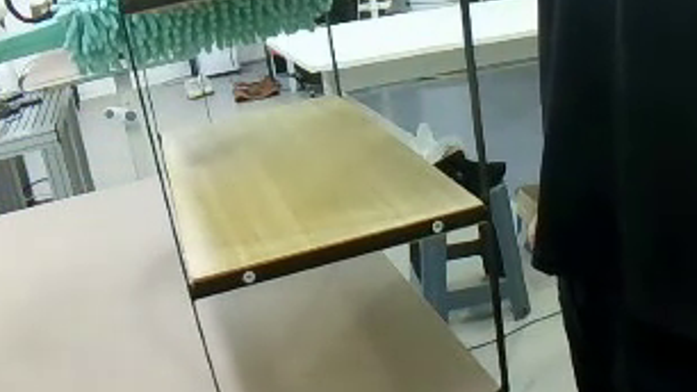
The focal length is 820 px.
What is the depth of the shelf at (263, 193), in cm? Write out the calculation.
Actual size ≈ 20.2 cm
Endpoints: (173, 218), (417, 152)
Apparent size = sqrt((417 - 173)^2 + (218 - 152)^2) = 253 px
Depth = focal length * actual size / apparent size = 820 * 20.2 / 253 = 65.5 cm
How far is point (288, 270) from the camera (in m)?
0.516
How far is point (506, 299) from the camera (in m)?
2.449
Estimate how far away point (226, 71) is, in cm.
644.4
